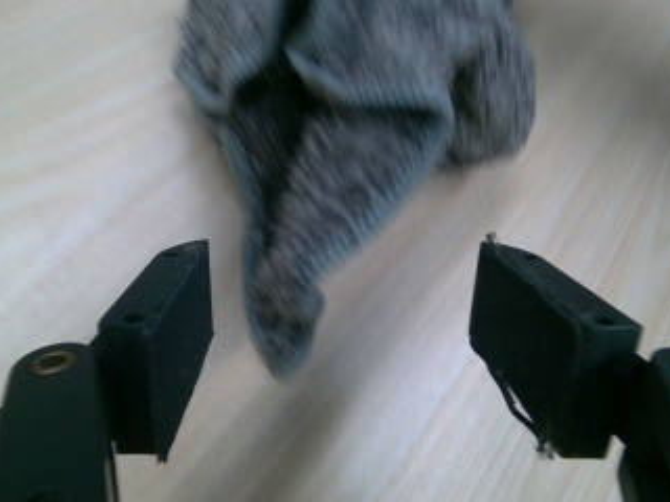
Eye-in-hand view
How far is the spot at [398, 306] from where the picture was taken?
16.4 cm
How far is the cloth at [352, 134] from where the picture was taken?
14.2 cm
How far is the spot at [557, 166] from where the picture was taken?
22.3 cm
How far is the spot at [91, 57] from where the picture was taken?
17.4 cm
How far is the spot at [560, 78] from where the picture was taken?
25.8 cm
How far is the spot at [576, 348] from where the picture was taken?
7.2 cm
